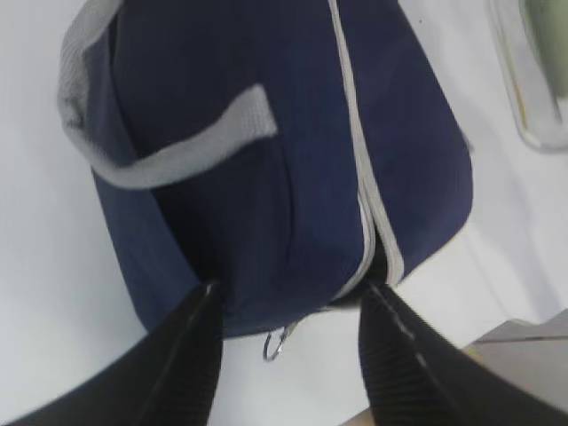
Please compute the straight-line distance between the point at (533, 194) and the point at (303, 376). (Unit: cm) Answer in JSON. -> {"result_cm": 42.4}
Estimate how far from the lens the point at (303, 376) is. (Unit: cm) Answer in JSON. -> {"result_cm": 36.6}
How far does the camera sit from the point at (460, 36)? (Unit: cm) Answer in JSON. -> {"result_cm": 59.0}
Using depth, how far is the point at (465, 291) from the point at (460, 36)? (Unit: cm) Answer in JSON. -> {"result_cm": 33.8}
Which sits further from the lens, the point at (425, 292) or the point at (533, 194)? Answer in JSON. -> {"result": "point at (533, 194)"}
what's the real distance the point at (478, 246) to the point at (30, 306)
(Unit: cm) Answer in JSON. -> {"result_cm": 45.4}
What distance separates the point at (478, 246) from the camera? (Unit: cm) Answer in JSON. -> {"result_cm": 51.4}
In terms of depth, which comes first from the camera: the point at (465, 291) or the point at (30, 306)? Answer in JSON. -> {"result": "point at (30, 306)"}
